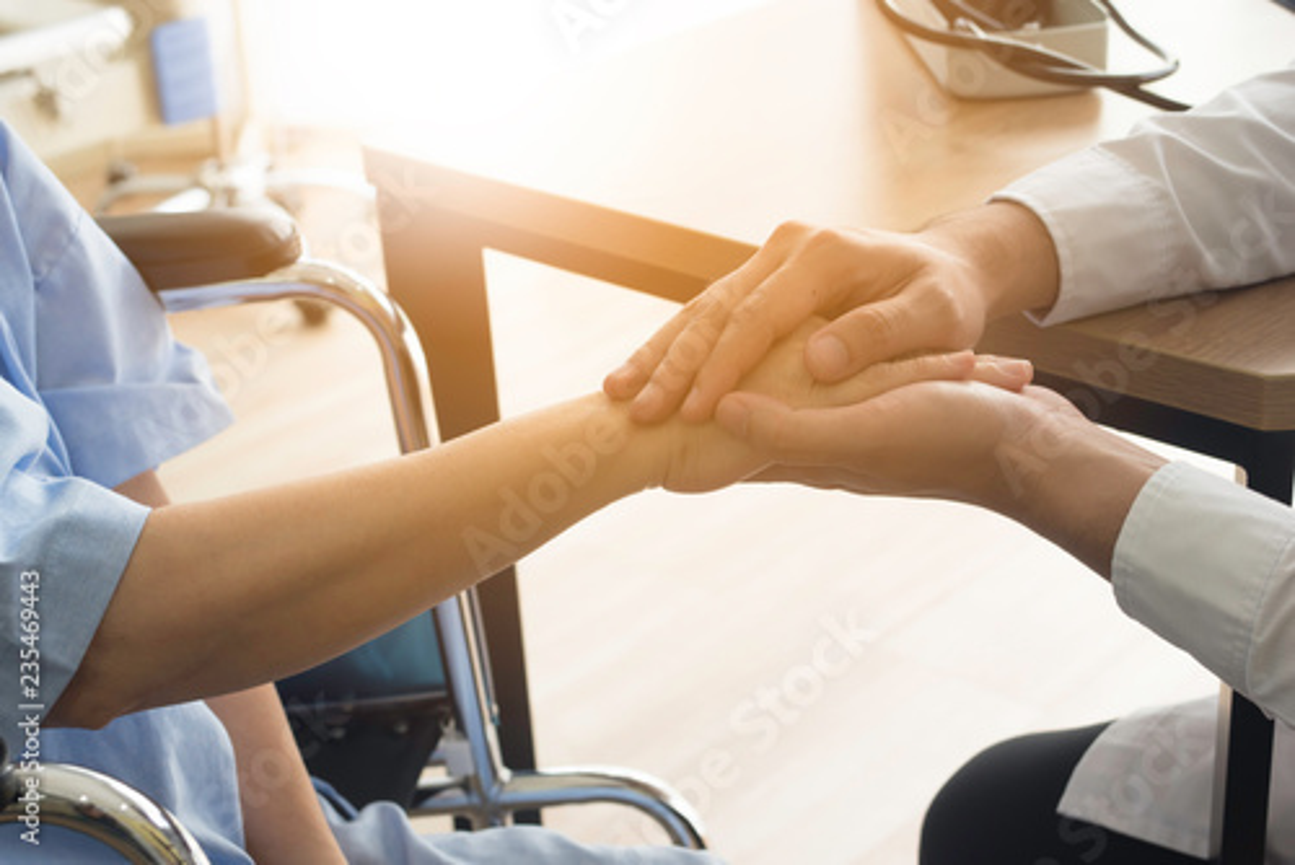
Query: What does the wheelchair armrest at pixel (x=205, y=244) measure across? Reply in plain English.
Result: Approximately 0.06 m.
